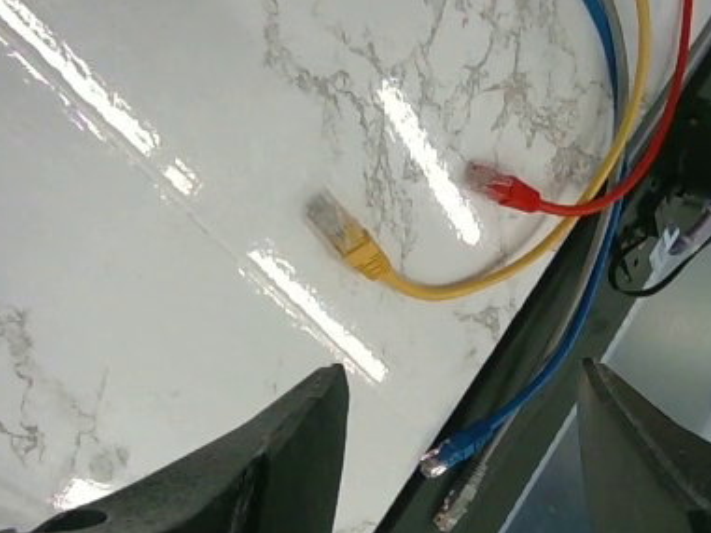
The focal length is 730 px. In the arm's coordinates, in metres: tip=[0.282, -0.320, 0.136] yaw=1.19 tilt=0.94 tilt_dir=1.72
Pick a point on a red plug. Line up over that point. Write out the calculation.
Red plug: pixel (506, 189)
Going straight down, the gripper lands at: (144, 227)
Gap right in the picture ~ 0.180 m
Gap up in the picture ~ -0.035 m (measured in the arm's xy plane; from this camera angle, the point appears above the landing spot)
Picture right, in the arm's axes = (cos(yaw), sin(yaw)) = (cos(1.19), sin(1.19)) = (0.372, 0.928)
Picture up, in the arm's axes = (-sin(yaw), cos(yaw)) = (-0.928, 0.372)
Move = gap right * picture right + gap up * picture up = 0.180 * (0.372, 0.928) + (-0.035) * (-0.928, 0.372) = (0.099, 0.154) m
New position = tip + move = (0.282, -0.320) + (0.099, 0.154) = (0.381, -0.166) m
Distance to move = sqrt(0.099**2 + 0.154**2) = 0.183 m
Lined up before moving (within 0.02 m)? 0.183 >= 0.02, so no
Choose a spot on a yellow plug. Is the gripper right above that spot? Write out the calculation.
Yellow plug: pixel (349, 239)
Going straight down, the gripper lands at: (144, 227)
Gap right in the picture ~ 0.078 m
Gap up in the picture ~ -0.029 m
Picture right, in the arm's axes = (cos(yaw), sin(yaw)) = (cos(1.19), sin(1.19)) = (0.372, 0.928)
Picture up, in the arm's axes = (-sin(yaw), cos(yaw)) = (-0.928, 0.372)
Move = gap right * picture right + gap up * picture up = 0.078 * (0.372, 0.928) + (-0.029) * (-0.928, 0.372) = (0.056, 0.062) m
New position = tip + move = (0.282, -0.320) + (0.056, 0.062) = (0.338, -0.258) m
Distance to move = sqrt(0.056**2 + 0.062**2) = 0.084 m
Lined up (within 0.02 m)? 0.084 >= 0.02, so no
